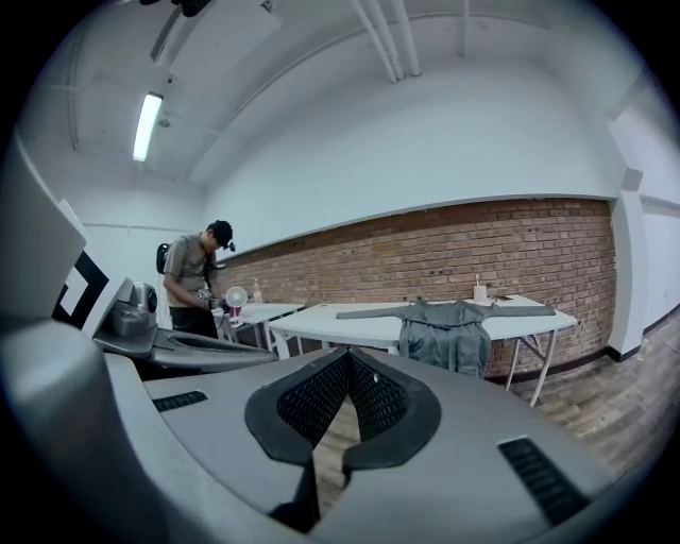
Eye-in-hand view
Query: What's the 3D distance the point at <304, 130> to the garment seen at <440, 334>?
Result: 6.9 feet
Query: What's the camera depth reading for the point at <336, 207>?
Result: 4.1 feet
Query: I need the actual distance from the point at <413, 279> to the point at <267, 210>, not the on-screen one.
Result: 5.4 feet
Query: how far apart the point at <471, 319> and the point at <309, 276>
Result: 4.4 feet
Query: Which sits further from the lens, the point at <304, 130> or the garment seen at <440, 334>?
Result: the point at <304, 130>
Query: Find the real distance, not the image one, between the point at <337, 259> and the point at <336, 207>.
Result: 1.5 feet
Query: what is distance of the point at <309, 276> to the camera
Result: 5.1 feet
